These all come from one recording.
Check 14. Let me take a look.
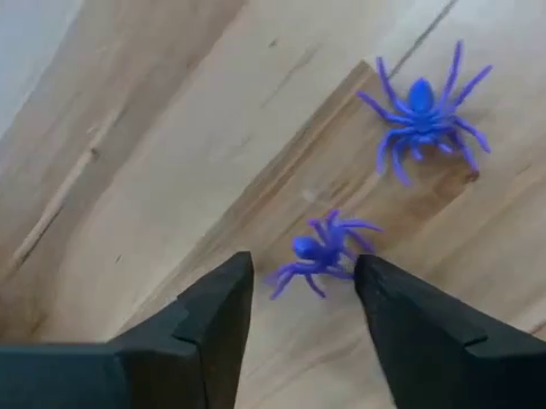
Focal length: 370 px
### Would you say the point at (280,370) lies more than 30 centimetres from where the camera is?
no

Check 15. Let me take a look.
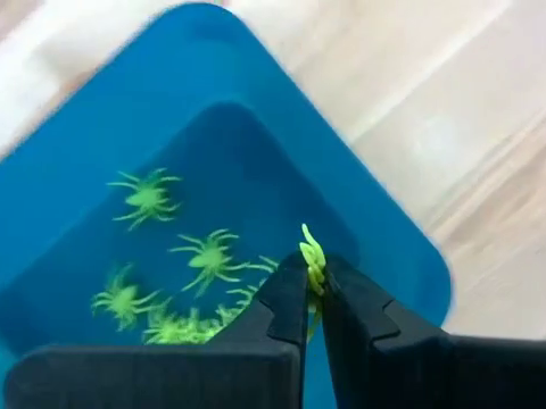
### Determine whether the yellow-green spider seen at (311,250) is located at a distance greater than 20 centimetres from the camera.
no

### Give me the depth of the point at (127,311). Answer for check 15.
around 17.6 centimetres

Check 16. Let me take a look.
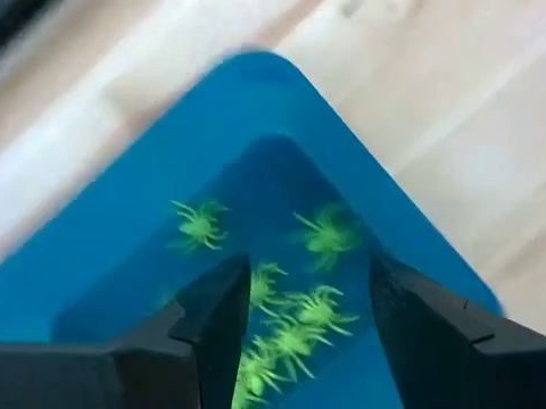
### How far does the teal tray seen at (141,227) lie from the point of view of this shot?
around 18.2 centimetres

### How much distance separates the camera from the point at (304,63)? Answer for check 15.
around 17.5 centimetres

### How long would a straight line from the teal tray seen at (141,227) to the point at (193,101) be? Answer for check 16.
around 8.4 centimetres

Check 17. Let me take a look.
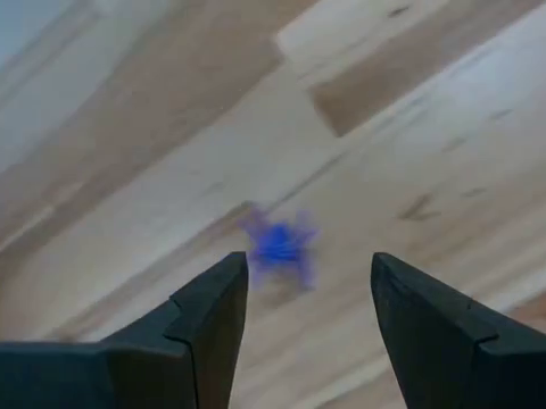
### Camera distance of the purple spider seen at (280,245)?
around 14.6 centimetres

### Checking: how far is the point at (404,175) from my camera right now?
around 13.5 centimetres

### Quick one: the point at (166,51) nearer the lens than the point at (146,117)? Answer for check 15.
yes

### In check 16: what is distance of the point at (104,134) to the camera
around 19.4 centimetres

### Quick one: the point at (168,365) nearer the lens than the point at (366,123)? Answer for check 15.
yes

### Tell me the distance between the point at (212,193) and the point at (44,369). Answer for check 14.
around 7.2 centimetres

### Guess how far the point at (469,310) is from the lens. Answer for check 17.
around 7.0 centimetres

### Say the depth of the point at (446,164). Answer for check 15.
around 17.5 centimetres

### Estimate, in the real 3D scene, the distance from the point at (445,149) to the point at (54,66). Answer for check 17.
around 15.4 centimetres

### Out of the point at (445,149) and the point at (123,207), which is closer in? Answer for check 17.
the point at (445,149)

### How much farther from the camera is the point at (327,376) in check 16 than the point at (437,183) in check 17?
4.3 centimetres

